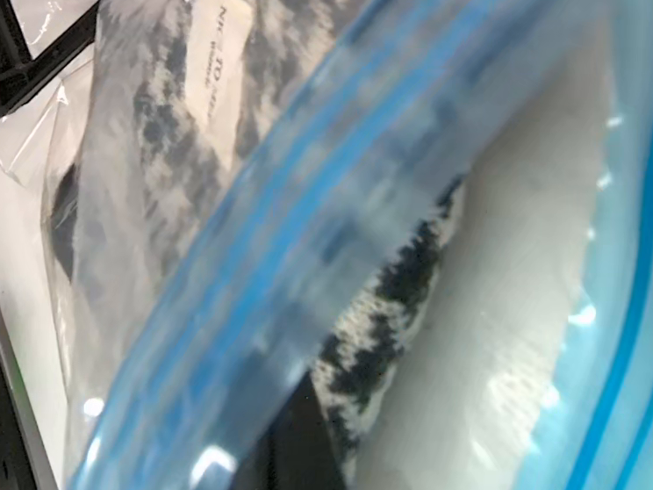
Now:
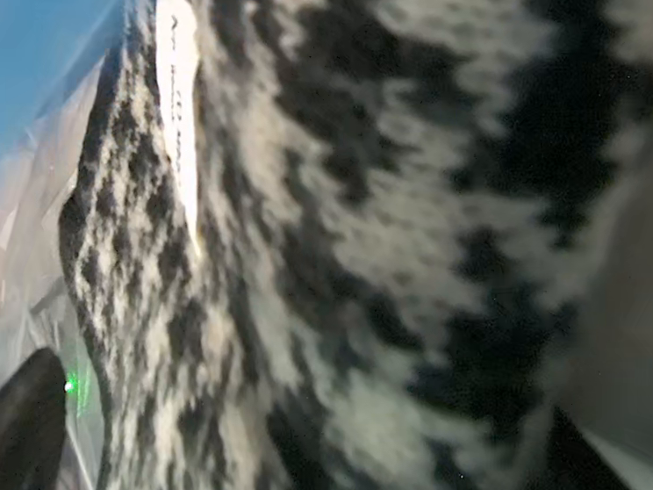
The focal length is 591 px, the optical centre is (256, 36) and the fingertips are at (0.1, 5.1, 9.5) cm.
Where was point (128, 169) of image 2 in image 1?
[143, 135]
